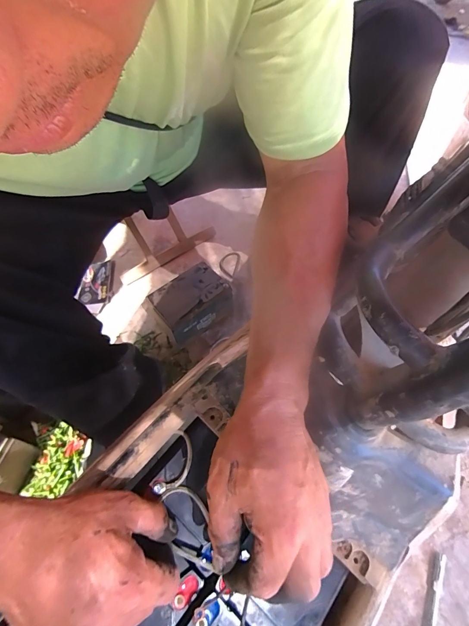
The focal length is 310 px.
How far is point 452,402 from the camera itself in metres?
0.188

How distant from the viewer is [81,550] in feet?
0.673

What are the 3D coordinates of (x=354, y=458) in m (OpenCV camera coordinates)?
(0.100, 0.121, 0.259)

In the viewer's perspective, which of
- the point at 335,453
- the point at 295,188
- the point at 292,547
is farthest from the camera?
the point at 295,188

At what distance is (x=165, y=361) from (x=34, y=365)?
1.189 feet

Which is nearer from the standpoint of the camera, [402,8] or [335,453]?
[335,453]

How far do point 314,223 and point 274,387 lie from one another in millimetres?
148

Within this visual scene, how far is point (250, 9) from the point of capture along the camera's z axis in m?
0.204

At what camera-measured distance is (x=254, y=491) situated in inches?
7.85

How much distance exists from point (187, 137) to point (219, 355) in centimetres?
28.1

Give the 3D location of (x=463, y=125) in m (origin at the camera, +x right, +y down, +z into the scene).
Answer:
(0.446, -0.364, 0.606)

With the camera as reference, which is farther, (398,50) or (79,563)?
(398,50)

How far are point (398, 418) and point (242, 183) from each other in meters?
0.506

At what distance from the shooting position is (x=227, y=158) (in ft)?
1.892

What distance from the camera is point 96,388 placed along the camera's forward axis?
386 millimetres

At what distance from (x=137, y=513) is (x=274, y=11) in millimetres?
371

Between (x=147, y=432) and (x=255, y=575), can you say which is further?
(x=147, y=432)

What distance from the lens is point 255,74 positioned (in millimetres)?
238

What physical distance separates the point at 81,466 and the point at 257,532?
1.501 ft

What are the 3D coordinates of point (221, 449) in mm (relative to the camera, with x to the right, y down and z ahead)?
(-9, 98, 225)

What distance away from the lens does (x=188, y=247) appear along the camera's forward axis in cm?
83.2

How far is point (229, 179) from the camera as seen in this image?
1.934 ft

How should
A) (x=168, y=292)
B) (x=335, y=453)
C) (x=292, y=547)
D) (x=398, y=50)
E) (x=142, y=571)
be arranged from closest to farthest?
(x=292, y=547), (x=142, y=571), (x=335, y=453), (x=398, y=50), (x=168, y=292)
